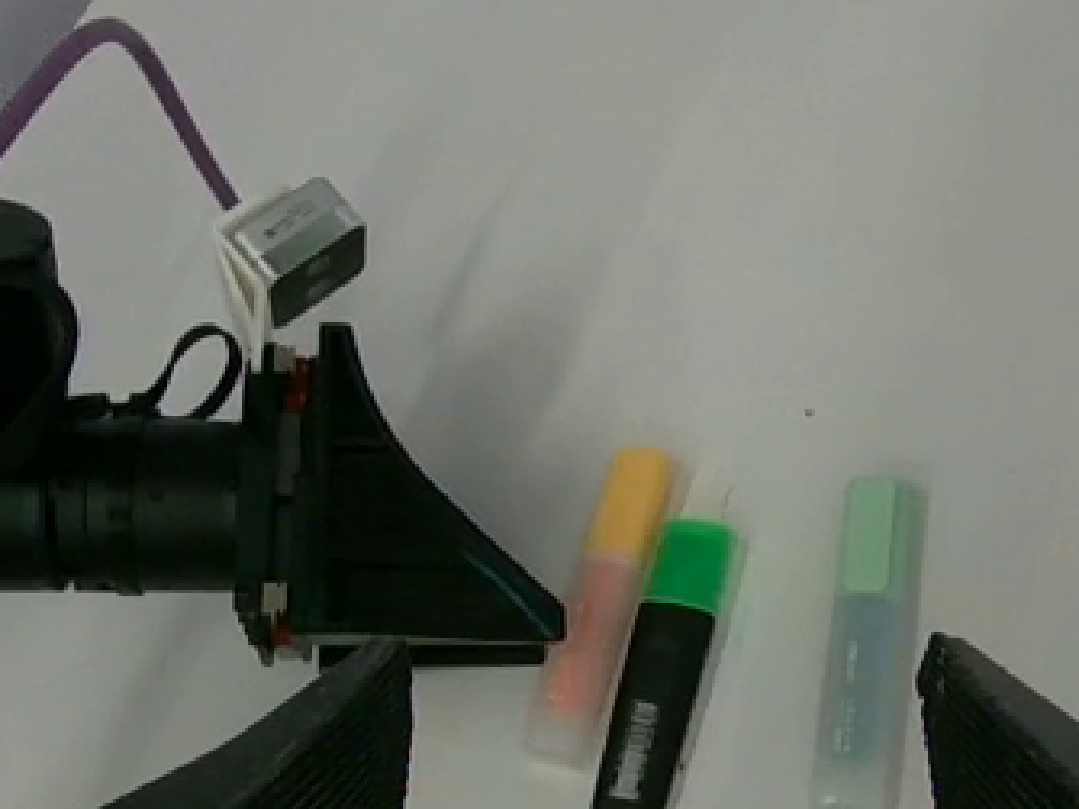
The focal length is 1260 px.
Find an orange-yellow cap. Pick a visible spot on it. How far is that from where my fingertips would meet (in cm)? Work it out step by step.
Where the fingertips would meet: at (660, 673), depth ≈ 14.9 cm
Orange-yellow cap: at (642, 475), depth ≈ 45.6 cm
Ahead = object depth - fingertip depth = 45.6 - 14.9 = 30.7 cm
Right of the fingertips ≈ -1.0 cm
Down from the fingertips ≈ -2.8 cm
Straight-line distance = sqrt(ahead^2 + right^2 + down^2) = sqrt(30.7^2 + (-1.0)^2 + (-2.8)^2) = 30.8 cm
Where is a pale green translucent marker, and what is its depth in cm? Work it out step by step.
Location: (864, 701)
Edges: (831, 646), (911, 655)
Size in pixels = sqrt((911 - 831)^2 + (655 - 646)^2) = 81 px
Real size ≈ 2.6 cm
Depth = focal length * real size / size in pixels = 1260 * 2.6 / 81 = 40.4 cm
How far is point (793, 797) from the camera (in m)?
0.400
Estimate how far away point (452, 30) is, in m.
0.633
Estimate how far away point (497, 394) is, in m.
0.514
